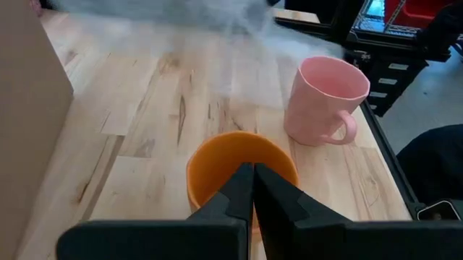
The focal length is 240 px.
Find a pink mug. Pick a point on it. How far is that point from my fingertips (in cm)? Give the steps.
Where the fingertips would meet: at (255, 173), depth ~ 11.0 cm
Pink mug: at (322, 102), depth ~ 28.0 cm
Forward = object depth - fingertip depth = 28.0 - 11.0 = 17.0 cm
Right of the fingertips ~ 9.6 cm
Down from the fingertips ~ -5.5 cm
Distance = sqrt(forward**2 + right**2 + down**2) = sqrt(17.0**2 + 9.6**2 + (-5.5)**2) = 20.3 cm
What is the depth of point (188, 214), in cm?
25.3
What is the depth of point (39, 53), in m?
0.263
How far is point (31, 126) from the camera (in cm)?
25.1
